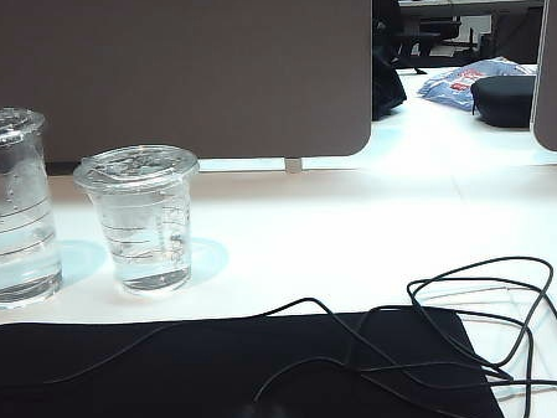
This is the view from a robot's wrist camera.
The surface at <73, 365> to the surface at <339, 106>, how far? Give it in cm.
Approximately 42.9 centimeters
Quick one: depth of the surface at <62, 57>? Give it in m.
Approximately 0.697 meters
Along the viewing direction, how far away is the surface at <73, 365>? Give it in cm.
Approximately 39.4 centimeters
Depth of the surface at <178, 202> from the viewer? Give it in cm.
Approximately 45.5 centimeters
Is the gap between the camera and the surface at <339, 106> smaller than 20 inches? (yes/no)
No
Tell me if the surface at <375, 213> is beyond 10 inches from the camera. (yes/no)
Yes
